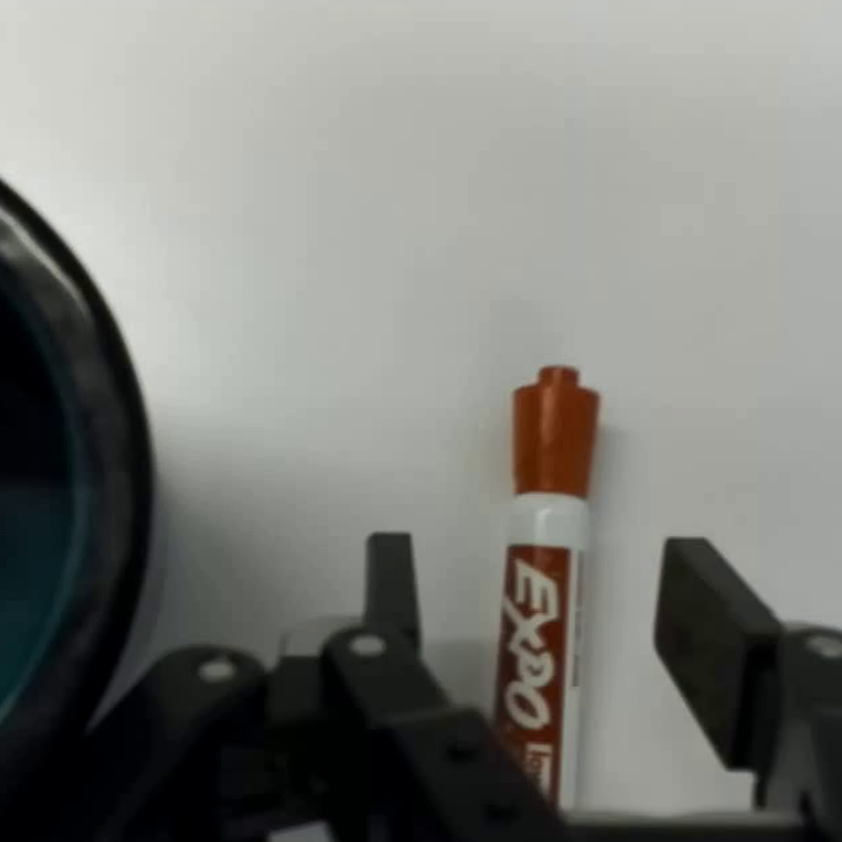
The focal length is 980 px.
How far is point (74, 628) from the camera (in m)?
0.12
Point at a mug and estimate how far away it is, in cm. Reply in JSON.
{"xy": [101, 444], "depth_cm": 11.8}
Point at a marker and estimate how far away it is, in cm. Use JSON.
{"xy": [554, 444], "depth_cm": 21.2}
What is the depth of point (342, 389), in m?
0.22
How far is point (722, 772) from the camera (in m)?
0.22
